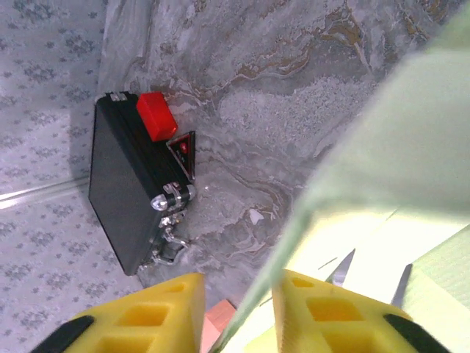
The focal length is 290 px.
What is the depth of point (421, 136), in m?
0.16
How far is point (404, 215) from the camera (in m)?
0.17
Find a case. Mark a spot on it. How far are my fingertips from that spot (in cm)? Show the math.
Where the fingertips would meet: at (239, 285), depth ≈ 9.3 cm
Case: at (141, 193), depth ≈ 37.9 cm
Ahead = object depth - fingertip depth = 37.9 - 9.3 = 28.6 cm
Right of the fingertips ≈ -12.6 cm
Down from the fingertips ≈ -1.4 cm
Distance = √(ahead² + right² + down²) = √(28.6² + (-12.6)² + (-1.4)²) = 31.3 cm
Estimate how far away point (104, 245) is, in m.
0.77
